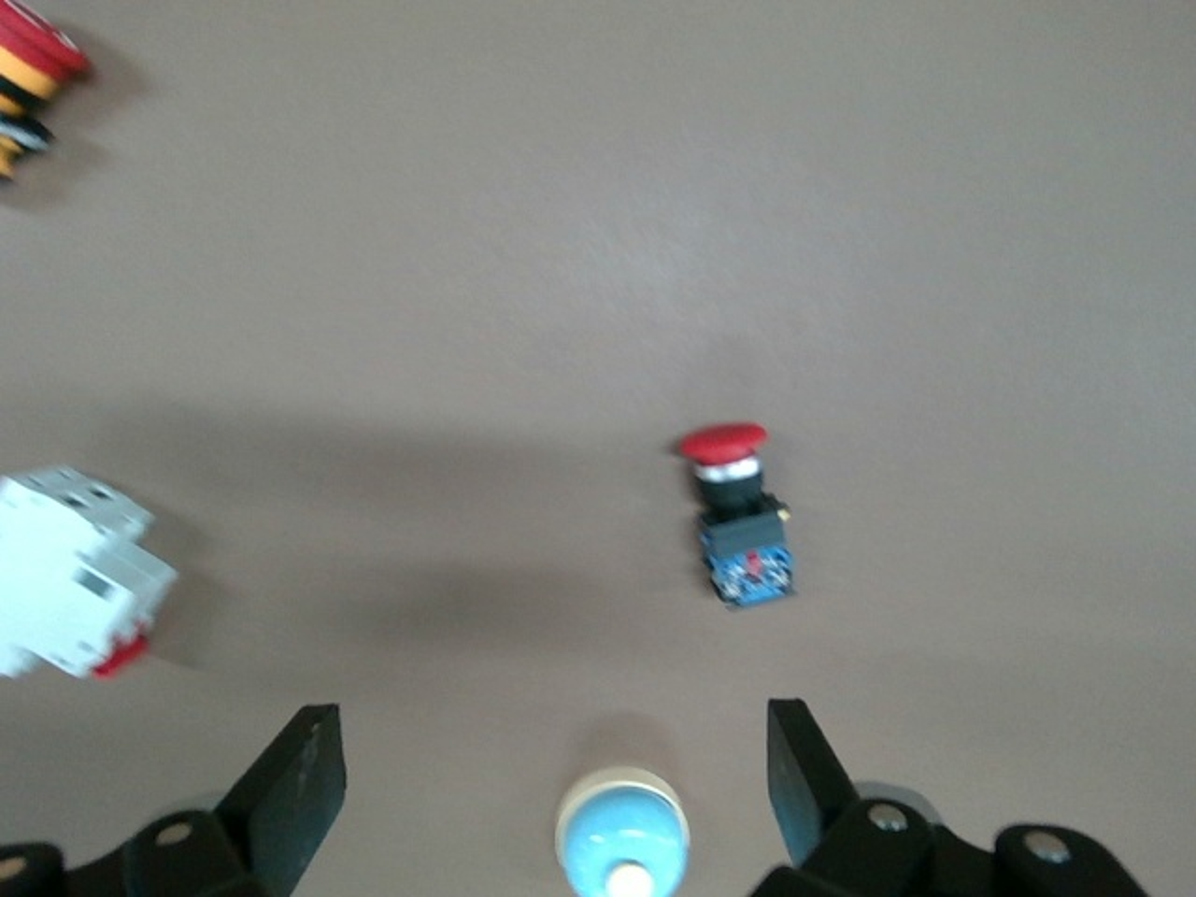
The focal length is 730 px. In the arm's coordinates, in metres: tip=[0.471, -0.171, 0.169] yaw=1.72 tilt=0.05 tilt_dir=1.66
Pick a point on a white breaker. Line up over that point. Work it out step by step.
White breaker: pixel (81, 587)
Where the gripper would land: (554, 534)
Error right in the image ~ -0.194 m
Error up in the image ~ -0.008 m
Image right, in the arm's axes = (cos(yaw), sin(yaw)) = (cos(1.72), sin(1.72)) = (-0.149, 0.989)
Image up, in the arm's axes = (-sin(yaw), cos(yaw)) = (-0.989, -0.149)
Move = error right * image right + error up * image up = -0.194 * (-0.149, 0.989) + (-0.008) * (-0.989, -0.149) = (0.037, -0.191) m
New position = tip + move = (0.471, -0.171) + (0.037, -0.191) = (0.508, -0.362) m
Distance to move = sqrt(0.037**2 + (-0.191)**2) = 0.195 m
Lined up before the move (within 0.02 m)? 0.195 >= 0.02, so no
